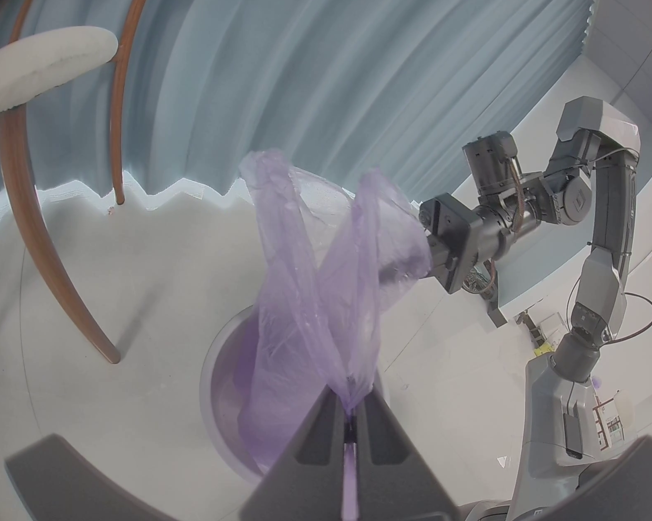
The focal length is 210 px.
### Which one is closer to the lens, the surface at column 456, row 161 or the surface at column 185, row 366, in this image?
the surface at column 185, row 366

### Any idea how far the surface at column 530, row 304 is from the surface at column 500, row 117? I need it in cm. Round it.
approx. 154 cm

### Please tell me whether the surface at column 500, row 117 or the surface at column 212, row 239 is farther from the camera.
the surface at column 500, row 117

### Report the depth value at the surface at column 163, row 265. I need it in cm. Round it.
approx. 44 cm

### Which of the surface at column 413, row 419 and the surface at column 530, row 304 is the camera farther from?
the surface at column 530, row 304

